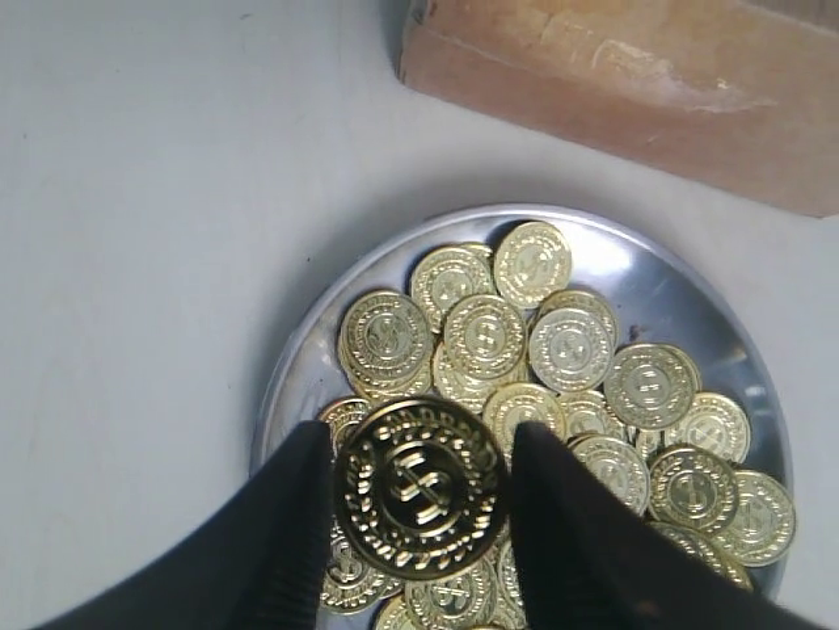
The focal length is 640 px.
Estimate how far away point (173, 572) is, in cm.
7.1
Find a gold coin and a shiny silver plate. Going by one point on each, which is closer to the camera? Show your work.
Gold coin: pixel (421, 471), depth: about 11.8 cm
Shiny silver plate: pixel (662, 302), depth: about 26.4 cm
Compare the depths: 11.8 < 26.4
Closer: gold coin
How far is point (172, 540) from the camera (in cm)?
23.2
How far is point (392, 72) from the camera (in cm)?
27.1
